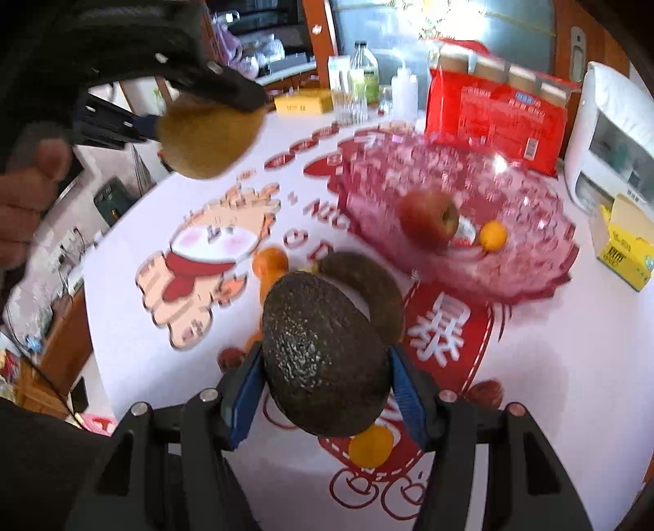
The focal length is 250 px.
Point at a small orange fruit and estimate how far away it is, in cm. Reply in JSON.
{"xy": [269, 259], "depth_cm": 24.6}
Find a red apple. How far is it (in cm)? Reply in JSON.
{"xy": [428, 214], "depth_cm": 22.2}
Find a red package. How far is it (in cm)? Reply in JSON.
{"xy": [505, 108], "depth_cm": 27.0}
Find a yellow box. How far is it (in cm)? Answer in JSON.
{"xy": [305, 100], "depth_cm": 53.9}
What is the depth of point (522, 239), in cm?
22.4
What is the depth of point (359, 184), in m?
0.256
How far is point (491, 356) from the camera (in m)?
0.187
